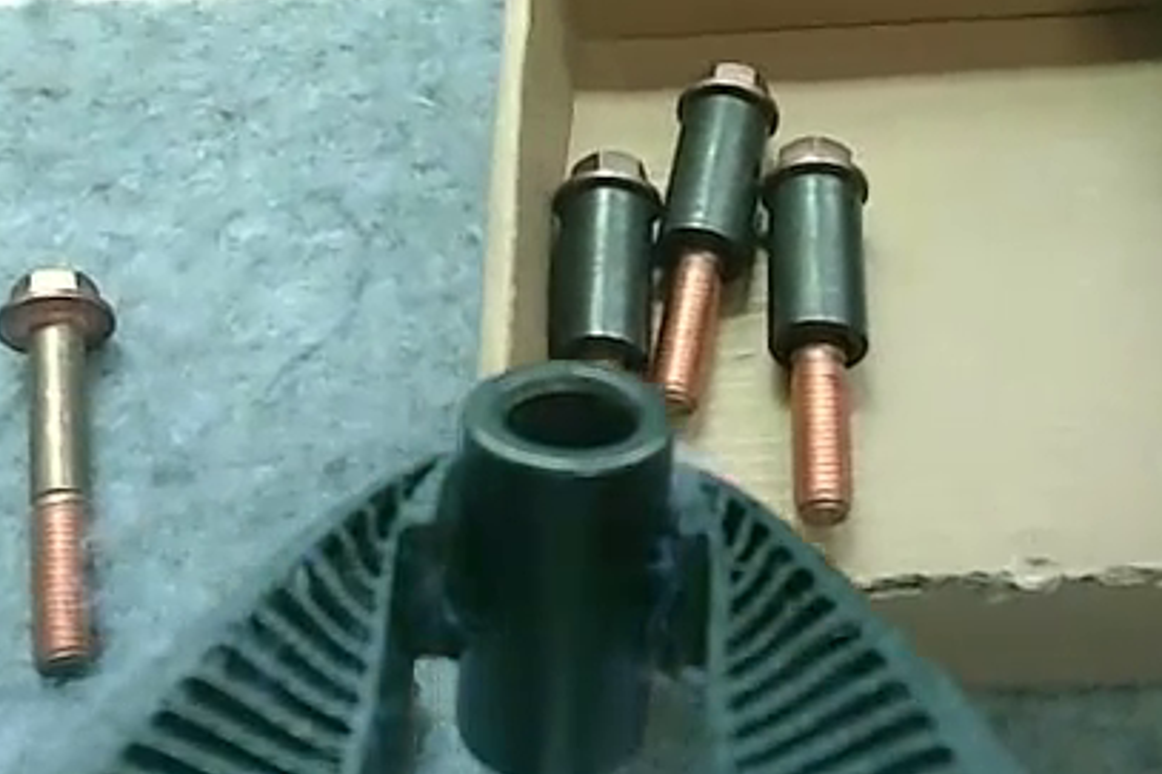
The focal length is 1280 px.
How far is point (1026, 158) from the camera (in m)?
0.268
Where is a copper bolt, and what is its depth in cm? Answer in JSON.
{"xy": [55, 318], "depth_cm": 24.2}
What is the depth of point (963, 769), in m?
0.085
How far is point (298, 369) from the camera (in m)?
0.246
